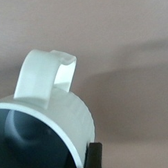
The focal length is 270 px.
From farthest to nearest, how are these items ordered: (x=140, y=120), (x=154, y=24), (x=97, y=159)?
1. (x=140, y=120)
2. (x=154, y=24)
3. (x=97, y=159)

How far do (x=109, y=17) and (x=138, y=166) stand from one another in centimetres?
16.1

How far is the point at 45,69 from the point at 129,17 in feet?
0.473

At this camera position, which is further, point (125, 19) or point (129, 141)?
point (129, 141)

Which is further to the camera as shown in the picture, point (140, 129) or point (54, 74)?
point (140, 129)

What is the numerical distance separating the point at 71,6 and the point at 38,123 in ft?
0.405

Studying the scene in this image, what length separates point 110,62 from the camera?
275 mm

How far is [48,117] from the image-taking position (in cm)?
13.9

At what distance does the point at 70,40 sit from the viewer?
0.277m

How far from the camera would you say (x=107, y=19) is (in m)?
0.266

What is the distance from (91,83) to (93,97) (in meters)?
0.015

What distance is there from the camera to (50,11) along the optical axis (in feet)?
0.900

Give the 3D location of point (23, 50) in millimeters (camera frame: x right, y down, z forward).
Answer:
(-64, -36, 287)

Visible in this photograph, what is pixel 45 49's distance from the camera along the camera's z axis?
28.2cm

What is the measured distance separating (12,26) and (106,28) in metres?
0.100

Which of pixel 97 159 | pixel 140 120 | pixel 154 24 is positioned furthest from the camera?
pixel 140 120

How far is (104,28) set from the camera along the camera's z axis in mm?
269

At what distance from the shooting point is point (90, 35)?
273 mm

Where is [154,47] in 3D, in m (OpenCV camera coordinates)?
(0.071, -0.037, 0.264)

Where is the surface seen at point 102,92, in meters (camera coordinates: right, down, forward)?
(0.020, 0.008, 0.282)

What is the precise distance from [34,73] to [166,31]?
16.2 cm

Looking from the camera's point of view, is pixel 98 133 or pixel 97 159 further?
pixel 98 133

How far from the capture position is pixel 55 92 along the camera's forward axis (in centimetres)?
18.5
